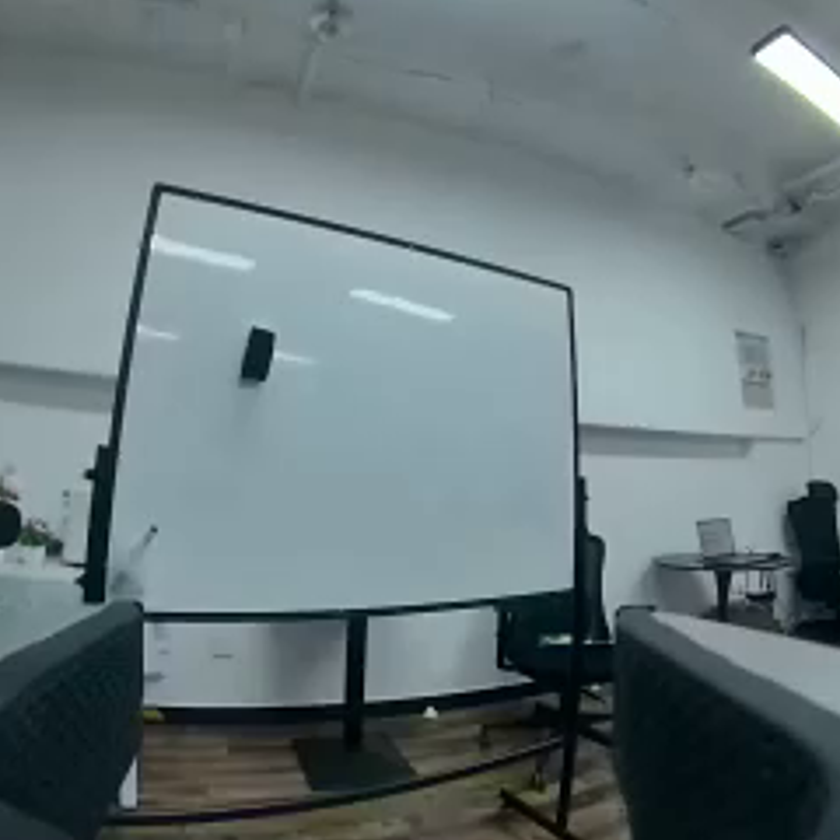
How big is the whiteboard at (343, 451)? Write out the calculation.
Physical span ≈ 94.9 cm
Endpoints: (339, 618), (350, 230)
Apparent span = √((350 - 339)² + (618 - 230)²) = 388 px
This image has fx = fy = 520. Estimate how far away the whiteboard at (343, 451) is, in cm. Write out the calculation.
Depth = focal length × physical span / apparent span = 520 × 94.9 / 388 = 127.2 cm
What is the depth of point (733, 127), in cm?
298.8
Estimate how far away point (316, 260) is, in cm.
129.5
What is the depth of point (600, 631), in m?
2.278
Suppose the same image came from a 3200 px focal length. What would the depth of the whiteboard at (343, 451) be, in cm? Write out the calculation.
Depth = focal length × physical span / apparent span = 3200 × 94.9 / 388 = 782.7 cm
